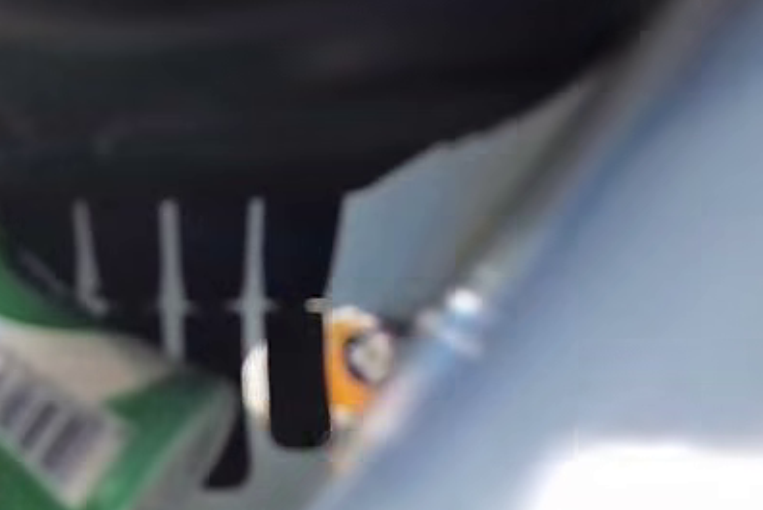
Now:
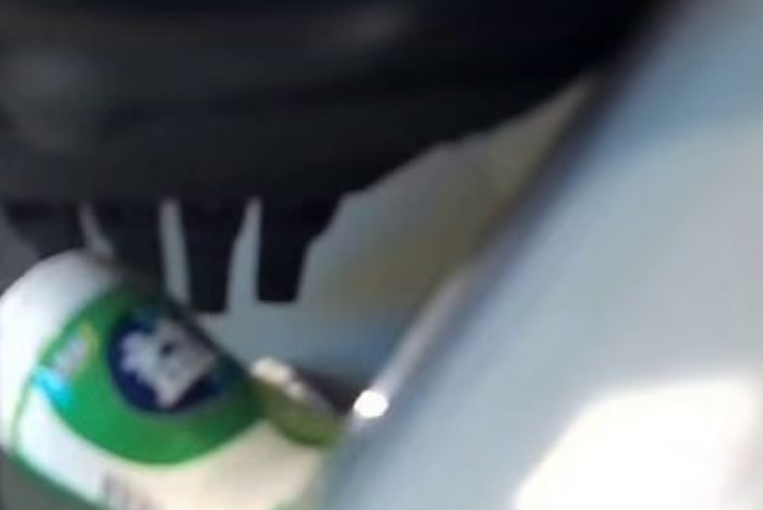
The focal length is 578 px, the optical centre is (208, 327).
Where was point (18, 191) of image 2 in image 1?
on the gripper
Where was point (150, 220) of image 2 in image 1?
on the gripper
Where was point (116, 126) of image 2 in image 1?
on the gripper
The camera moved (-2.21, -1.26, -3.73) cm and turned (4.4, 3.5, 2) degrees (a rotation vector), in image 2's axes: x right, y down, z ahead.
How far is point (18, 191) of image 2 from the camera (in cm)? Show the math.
Match in image 1: it moves with the camera, so can't triangulate
Depth by eye ≈ 6.8 cm
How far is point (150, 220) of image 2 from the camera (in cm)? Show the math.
Match in image 1: it moves with the camera, so can't triangulate
Depth by eye ≈ 12.3 cm
